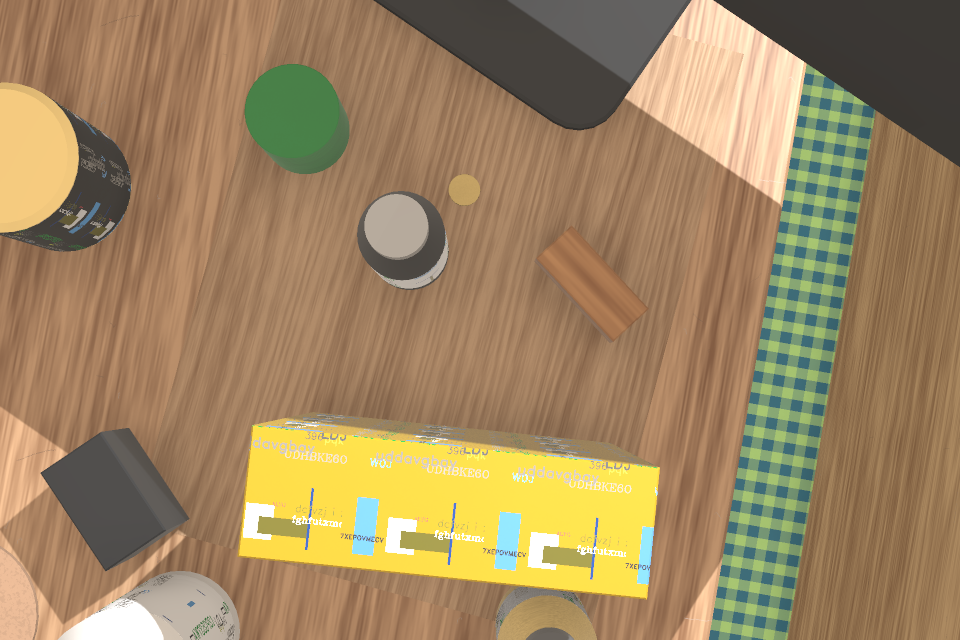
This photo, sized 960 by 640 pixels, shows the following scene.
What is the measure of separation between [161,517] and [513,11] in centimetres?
33.8

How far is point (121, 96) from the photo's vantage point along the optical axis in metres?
0.77

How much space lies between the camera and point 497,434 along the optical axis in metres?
0.72

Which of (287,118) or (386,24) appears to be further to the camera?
(386,24)

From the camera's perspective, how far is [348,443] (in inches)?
21.88

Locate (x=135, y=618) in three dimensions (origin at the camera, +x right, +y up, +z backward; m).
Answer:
(-0.158, -0.137, -0.621)

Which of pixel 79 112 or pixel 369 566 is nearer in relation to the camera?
pixel 369 566

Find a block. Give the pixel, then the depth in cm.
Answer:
(591, 284), 74.6 cm

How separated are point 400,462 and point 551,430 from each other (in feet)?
0.73

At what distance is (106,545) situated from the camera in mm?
703

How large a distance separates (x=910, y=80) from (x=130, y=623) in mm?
434

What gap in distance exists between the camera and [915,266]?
1.39 m

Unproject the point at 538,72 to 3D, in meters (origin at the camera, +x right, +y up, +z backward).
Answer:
(0.033, 0.139, -0.763)

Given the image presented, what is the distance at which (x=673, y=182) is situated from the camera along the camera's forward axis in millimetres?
771

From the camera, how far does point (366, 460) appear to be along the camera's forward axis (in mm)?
555

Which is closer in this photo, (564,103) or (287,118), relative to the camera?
(287,118)

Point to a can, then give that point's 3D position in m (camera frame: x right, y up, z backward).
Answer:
(57, 174), at (-0.206, 0.071, -0.660)

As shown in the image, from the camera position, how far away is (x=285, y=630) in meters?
0.76

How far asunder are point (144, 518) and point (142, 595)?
45 millimetres
